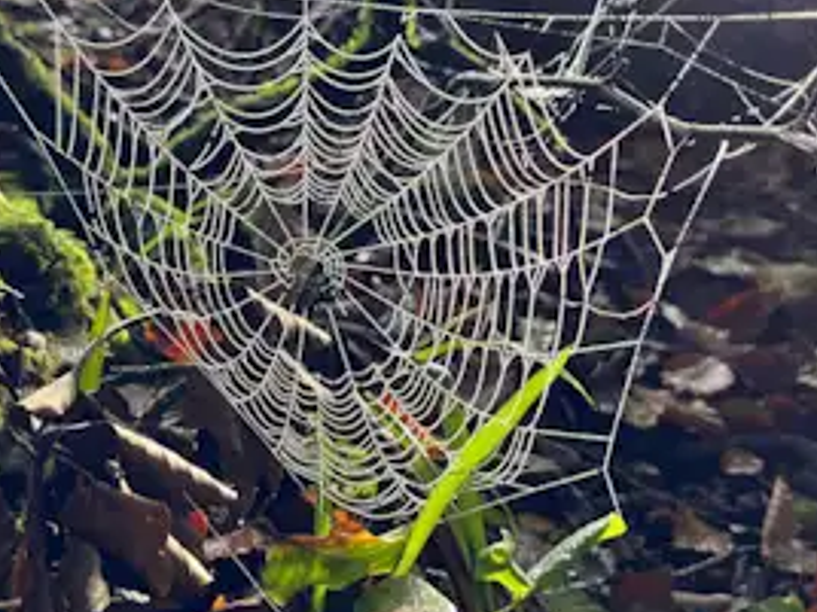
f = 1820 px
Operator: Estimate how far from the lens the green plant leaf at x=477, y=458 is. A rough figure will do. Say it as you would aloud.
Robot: twenty-nine inches
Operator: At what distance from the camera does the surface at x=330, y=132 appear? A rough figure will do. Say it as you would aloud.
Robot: forty-two inches
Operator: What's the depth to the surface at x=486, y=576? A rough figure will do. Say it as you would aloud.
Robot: thirty-one inches
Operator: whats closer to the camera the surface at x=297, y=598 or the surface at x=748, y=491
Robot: the surface at x=297, y=598
